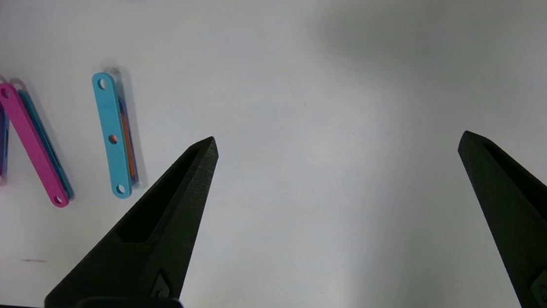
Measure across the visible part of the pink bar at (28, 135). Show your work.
Actual size ~ 12.7 cm
Opposite edges: (1, 83), (65, 205)
Apparent size = sqrt((65 - 1)**2 + (205 - 83)**2) = 138 px
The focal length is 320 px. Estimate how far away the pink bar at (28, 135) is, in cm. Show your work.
Distance = focal length * actual size / apparent size = 320 * 12.7 / 138 = 29.4 cm
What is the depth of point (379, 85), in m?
0.247
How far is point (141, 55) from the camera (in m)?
0.274
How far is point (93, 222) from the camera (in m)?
0.343
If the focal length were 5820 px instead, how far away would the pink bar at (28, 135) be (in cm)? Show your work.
Distance = focal length * actual size / apparent size = 5820 * 12.7 / 138 = 535.6 cm
